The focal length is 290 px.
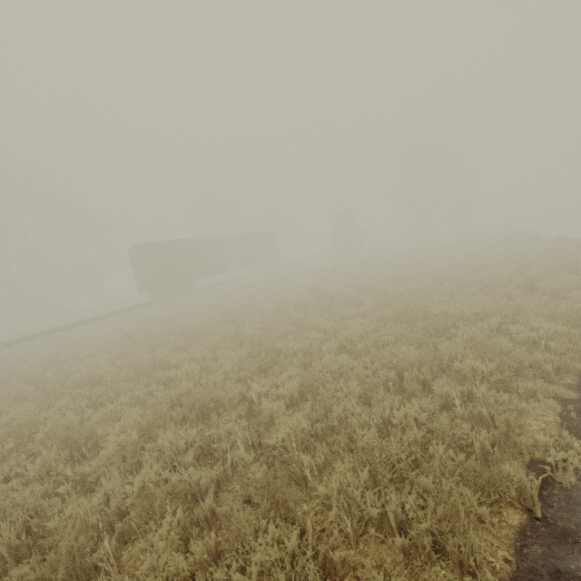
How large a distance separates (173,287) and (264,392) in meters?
21.2

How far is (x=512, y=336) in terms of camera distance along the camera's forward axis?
6.35 m

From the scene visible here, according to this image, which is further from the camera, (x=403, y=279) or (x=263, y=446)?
(x=403, y=279)

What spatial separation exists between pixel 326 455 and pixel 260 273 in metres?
31.5

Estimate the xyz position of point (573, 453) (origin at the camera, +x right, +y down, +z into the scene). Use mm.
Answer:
(2945, 1697, 3025)

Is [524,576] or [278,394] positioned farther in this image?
[278,394]

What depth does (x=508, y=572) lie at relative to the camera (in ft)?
7.99

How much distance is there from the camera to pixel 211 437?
4.41 meters

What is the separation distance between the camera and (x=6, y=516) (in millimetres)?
3680

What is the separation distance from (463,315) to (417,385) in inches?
146

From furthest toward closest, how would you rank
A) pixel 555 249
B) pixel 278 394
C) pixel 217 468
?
pixel 555 249 > pixel 278 394 > pixel 217 468

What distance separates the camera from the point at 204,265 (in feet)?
88.8

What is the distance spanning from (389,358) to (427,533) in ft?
11.0

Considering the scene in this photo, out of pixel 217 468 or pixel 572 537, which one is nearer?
pixel 572 537

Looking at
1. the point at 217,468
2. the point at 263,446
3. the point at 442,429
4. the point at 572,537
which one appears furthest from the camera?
the point at 263,446

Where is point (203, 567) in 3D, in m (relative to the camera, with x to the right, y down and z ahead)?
(-0.82, 2.63, 2.76)

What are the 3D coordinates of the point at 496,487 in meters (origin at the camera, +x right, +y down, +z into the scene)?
(2.11, 2.03, 2.98)

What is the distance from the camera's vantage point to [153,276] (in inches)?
924

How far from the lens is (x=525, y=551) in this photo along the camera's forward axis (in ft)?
8.43

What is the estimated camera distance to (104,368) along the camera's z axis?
8758 mm
